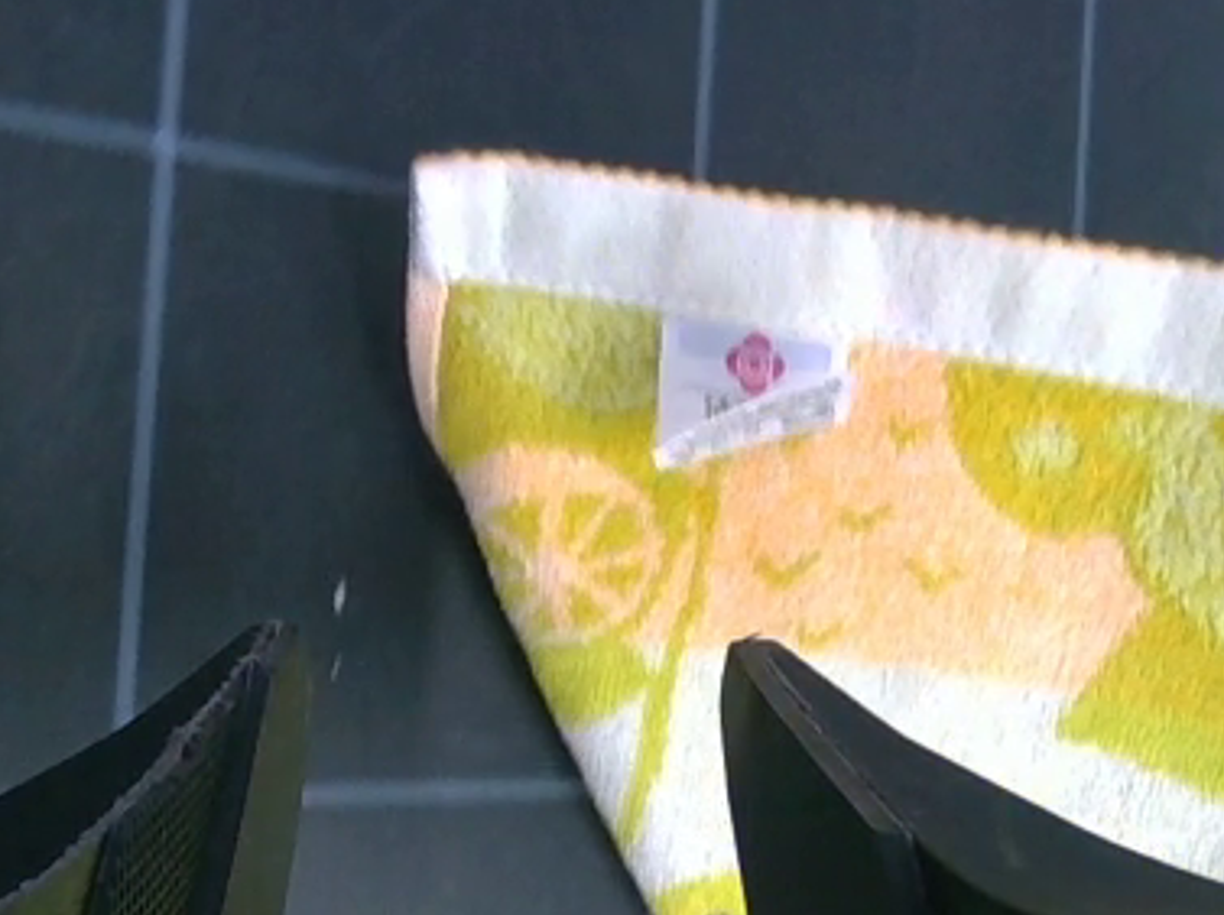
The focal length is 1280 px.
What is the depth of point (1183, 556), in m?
0.208
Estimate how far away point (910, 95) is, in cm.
28.1
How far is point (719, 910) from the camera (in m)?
0.238
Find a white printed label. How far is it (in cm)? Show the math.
Position in the image: (745, 384)
Edge pixels: (660, 394), (852, 394)
Apparent size = 852 − 660 = 192 px
Physical size ≈ 3.1 cm
Depth = focal length × physical size / apparent size = 1280 × 3.1 / 192 = 20.7 cm
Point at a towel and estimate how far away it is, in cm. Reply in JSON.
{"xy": [1193, 546], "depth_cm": 20.7}
